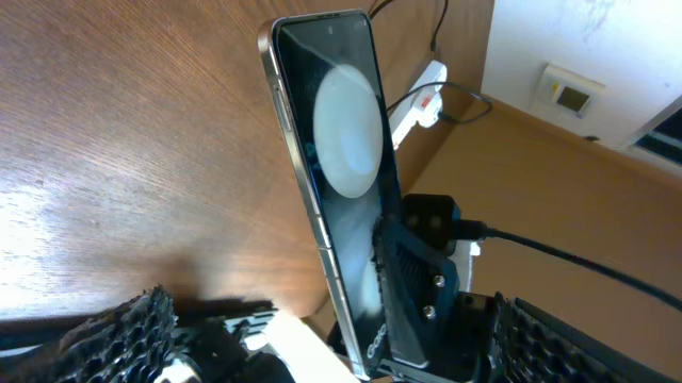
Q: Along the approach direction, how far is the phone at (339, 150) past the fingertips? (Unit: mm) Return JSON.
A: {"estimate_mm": 66}
